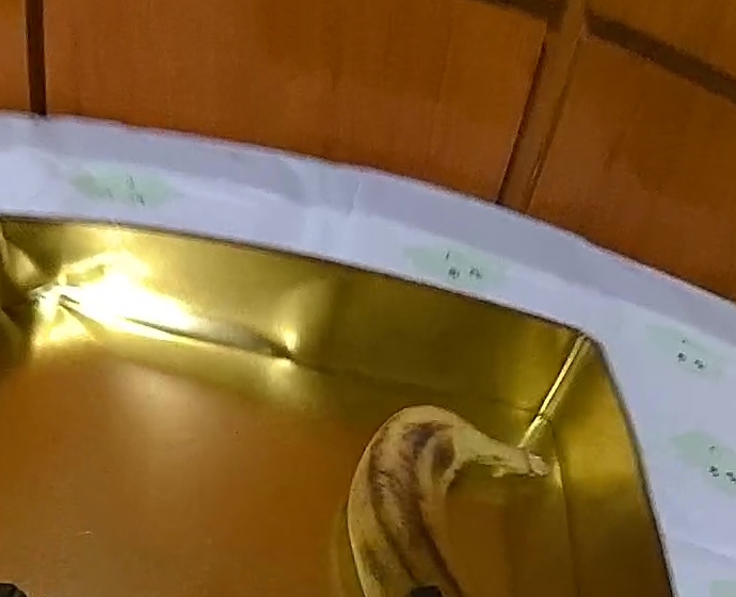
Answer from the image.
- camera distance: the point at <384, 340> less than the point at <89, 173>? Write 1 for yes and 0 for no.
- 1
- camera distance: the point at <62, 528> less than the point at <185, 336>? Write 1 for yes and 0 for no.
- 1
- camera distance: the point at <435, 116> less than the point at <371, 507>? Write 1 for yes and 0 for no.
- 0
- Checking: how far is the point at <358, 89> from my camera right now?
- Approximately 459 millimeters
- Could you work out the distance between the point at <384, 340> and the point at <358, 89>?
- Approximately 242 millimeters
